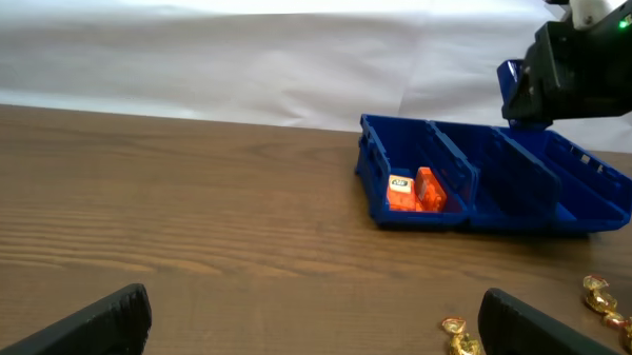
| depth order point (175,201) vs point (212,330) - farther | point (175,201) |
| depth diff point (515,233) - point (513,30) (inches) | -4.9 |
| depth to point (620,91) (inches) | 10.6 |
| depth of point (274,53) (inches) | 21.1 |
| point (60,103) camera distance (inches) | 21.9 |
